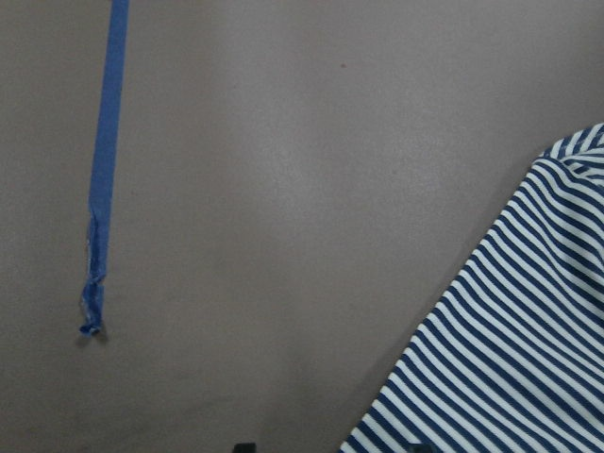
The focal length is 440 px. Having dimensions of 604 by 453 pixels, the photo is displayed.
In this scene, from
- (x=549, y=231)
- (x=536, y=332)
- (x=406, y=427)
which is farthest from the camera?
(x=549, y=231)

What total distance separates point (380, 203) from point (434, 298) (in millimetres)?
50

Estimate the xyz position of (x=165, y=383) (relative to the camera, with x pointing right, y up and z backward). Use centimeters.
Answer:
(-5.2, -5.8, -16.6)

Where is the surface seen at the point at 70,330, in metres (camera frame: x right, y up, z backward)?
(-0.091, -0.040, -0.171)

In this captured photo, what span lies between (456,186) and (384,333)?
0.083 metres

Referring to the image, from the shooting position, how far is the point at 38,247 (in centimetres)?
18.4

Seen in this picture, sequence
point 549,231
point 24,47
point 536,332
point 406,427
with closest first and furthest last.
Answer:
point 406,427
point 536,332
point 549,231
point 24,47

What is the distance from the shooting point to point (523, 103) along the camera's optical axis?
241 mm

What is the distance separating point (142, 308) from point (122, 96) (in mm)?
111

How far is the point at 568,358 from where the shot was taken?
17.9 cm

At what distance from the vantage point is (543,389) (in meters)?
0.172

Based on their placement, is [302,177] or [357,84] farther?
[357,84]

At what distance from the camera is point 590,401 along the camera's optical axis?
0.557ft

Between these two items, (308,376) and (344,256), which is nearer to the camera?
(308,376)

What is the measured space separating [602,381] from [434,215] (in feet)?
0.308

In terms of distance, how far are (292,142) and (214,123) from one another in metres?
0.040

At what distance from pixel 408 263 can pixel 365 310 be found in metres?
0.030

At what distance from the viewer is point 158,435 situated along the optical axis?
15.8cm

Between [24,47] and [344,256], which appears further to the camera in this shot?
[24,47]

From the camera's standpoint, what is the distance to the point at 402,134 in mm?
225

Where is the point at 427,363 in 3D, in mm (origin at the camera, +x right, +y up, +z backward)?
(49, -53, -173)

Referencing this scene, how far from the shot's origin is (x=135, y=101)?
0.722 ft

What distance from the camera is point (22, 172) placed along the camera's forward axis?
0.199 metres
